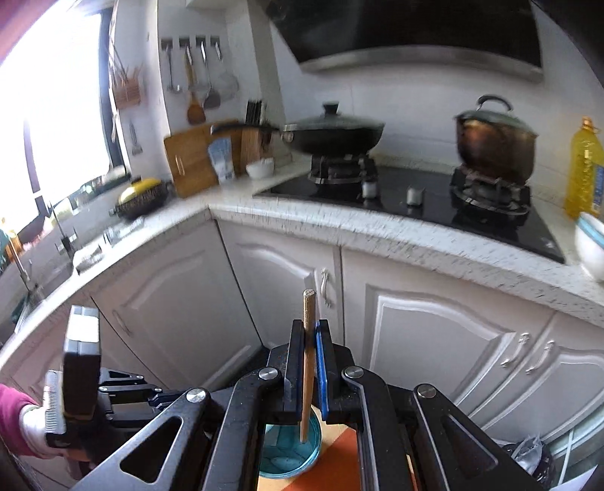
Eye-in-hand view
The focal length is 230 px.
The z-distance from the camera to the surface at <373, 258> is 40.9 cm.
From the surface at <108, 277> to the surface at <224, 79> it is 93.5 cm.
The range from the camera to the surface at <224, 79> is 74.5 cm.
